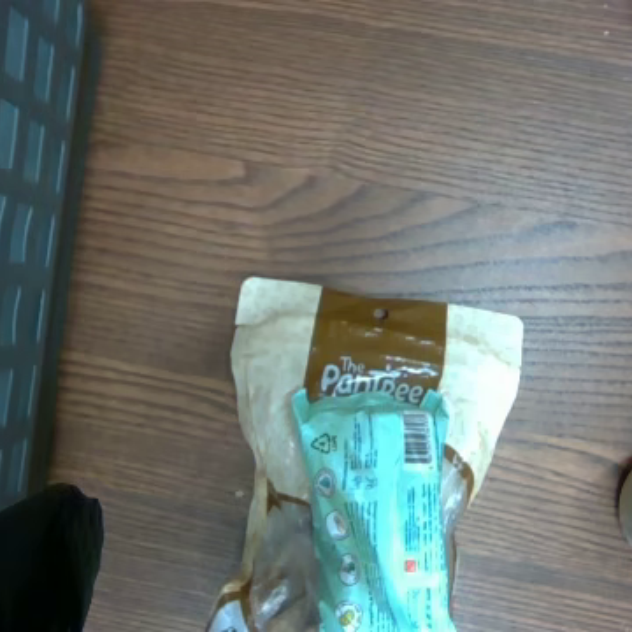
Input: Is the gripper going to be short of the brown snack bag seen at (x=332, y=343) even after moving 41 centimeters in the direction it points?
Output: No.
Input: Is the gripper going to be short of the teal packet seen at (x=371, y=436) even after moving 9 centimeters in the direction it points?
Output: Yes.
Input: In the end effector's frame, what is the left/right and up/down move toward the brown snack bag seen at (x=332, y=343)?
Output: Left 0.017 meters; down 0.068 meters.
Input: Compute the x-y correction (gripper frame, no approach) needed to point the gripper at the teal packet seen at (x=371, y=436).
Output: Right 0.002 meters; down 0.095 meters.
